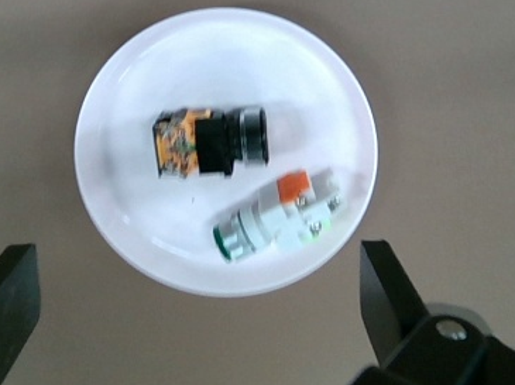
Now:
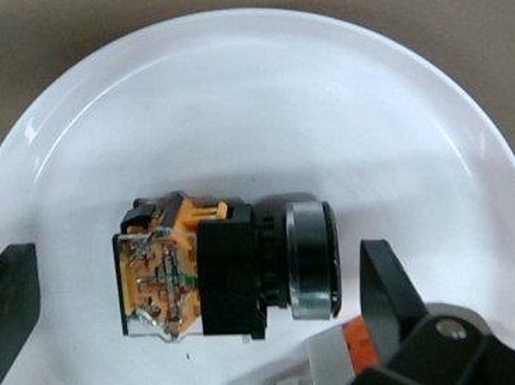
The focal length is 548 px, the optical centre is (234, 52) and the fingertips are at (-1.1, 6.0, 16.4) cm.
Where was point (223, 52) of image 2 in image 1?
[205, 32]
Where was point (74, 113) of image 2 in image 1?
[126, 68]
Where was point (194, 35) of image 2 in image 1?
[188, 24]
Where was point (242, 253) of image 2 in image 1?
[218, 133]
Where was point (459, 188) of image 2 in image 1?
[336, 101]
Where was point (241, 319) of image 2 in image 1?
[219, 165]
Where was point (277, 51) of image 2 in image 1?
[235, 30]
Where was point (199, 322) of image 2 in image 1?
[197, 168]
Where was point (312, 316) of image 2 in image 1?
[254, 163]
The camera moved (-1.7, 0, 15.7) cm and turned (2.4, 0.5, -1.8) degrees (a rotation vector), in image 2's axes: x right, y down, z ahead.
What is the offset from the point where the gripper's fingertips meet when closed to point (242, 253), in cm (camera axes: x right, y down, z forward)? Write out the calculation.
Same point in image 1: (218, 133)
Lens distortion: small
With the camera's turn undone = (218, 133) rotated by (-2.4, -0.5, 1.8) degrees = (210, 156)
Disparity in y = 156 - 253 = -97 px
Pixels from centre = 156 - 52 = 104 px
Depth = (focal length · move down - pixels from centre · move ahead) / disparity = (548 · 0 - 104 · 15.7) / (-97) = (0 - 1632.8) / (-97) = -1632.8 / (-97) = 16.8 cm
Right of the camera = (x - centre x) · depth / focal length = (242 - 234) · 16.8 / 548 = 0.2 cm
Down from the camera = (y - centre y) · depth / focal length = (253 - 52) · 16.8 / 548 = 6.2 cm
Offset = (right, down, depth) - fingertips = (0.2, 6.2, 16.8) - (-1.1, 6.0, 16.4) = (1.3, 0.2, 0.4) cm
Is that point where the fingertips would close? yes
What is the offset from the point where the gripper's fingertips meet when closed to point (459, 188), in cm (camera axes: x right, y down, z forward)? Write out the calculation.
Same point in image 1: (336, 101)
Lens distortion: small
With the camera's turn undone = (336, 101) rotated by (-2.4, -0.5, 1.8) degrees = (330, 127)
Disparity in x = 330 - 459 = -129 px
Pixels from centre = 330 - 234 = 96 px
Depth = (focal length · move right - pixels from centre · move ahead) / disparity = (548 · (-1.7) - 96 · 15.7) / (-129) = (-931.6 - 1507.2) / (-129) = -2438.8 / (-129) = 18.9 cm
Right of the camera = (x - centre x) · depth / focal length = (459 - 234) · 18.9 / 548 = 7.8 cm
Down from the camera = (y - centre y) · depth / focal length = (188 - 52) · 18.9 / 548 = 4.7 cm
Offset = (right, down, depth) - fingertips = (7.8, 4.7, 18.9) - (-1.1, 6.0, 16.4) = (8.9, -1.3, 2.5) cm
Is that point where the fingertips would close? no
